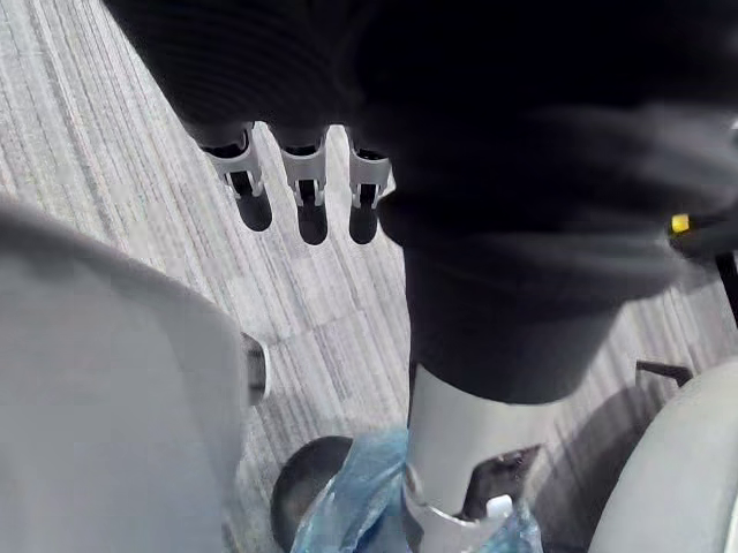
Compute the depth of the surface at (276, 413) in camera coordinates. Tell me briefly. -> Its depth is about 49.1 centimeters.
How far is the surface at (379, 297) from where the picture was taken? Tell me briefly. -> Estimated at 59.8 centimeters.
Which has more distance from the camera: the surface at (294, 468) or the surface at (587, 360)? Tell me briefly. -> The surface at (294, 468) sits farther back.
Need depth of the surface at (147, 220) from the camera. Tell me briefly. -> Looks like 46.0 centimeters.
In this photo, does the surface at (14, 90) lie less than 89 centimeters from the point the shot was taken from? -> yes
